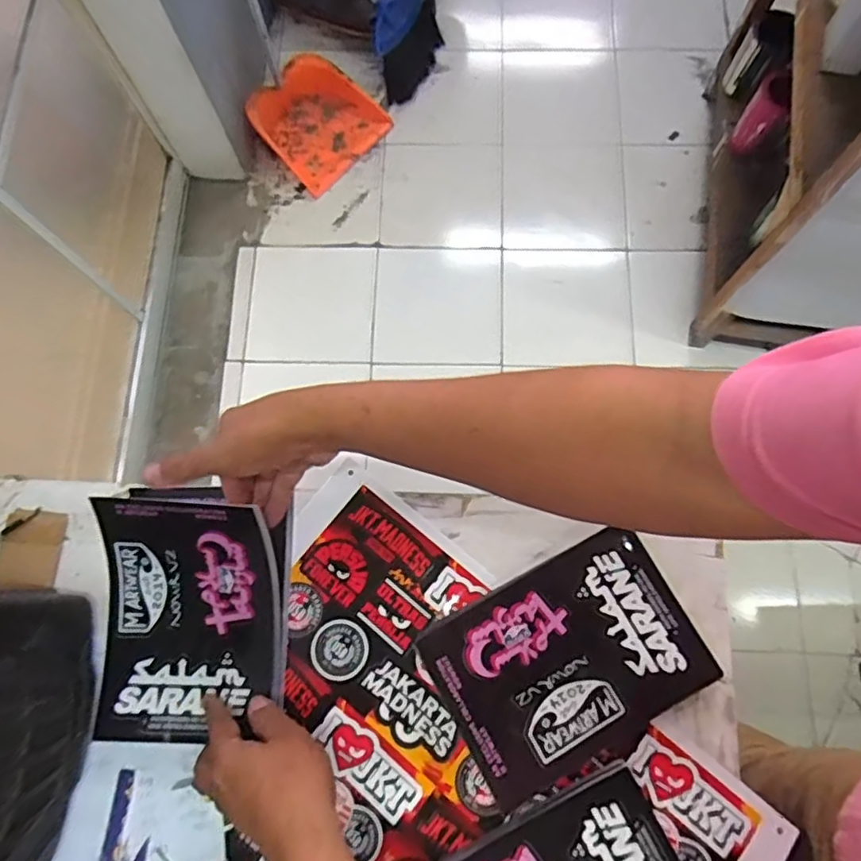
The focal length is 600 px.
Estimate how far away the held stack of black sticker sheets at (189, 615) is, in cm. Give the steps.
Edge pixels: (188, 488), (188, 743)
Real size ≈ 21.2 cm
Size in the image = 743 − 488 = 255 px
Depth = focal length × real size ÷ size in the image = 600 × 21.2 ÷ 255 = 49.9 cm
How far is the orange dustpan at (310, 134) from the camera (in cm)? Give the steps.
Edge pixels: (283, 67), (365, 154)
Real size ≈ 30.4 cm
Size in the image = √((365 − 283)² + (154 − 67)²) = 120 px
Depth = focal length × real size ÷ size in the image = 600 × 30.4 ÷ 120 = 152.0 cm
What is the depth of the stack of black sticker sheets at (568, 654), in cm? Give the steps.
Edge pixels: (456, 724), (677, 598)
Real size ≈ 21.4 cm
Size in the image = √((677 − 456)² + (724 − 598)²) = 254 px
Depth = focal length × real size ÷ size in the image = 600 × 21.4 ÷ 254 = 50.6 cm
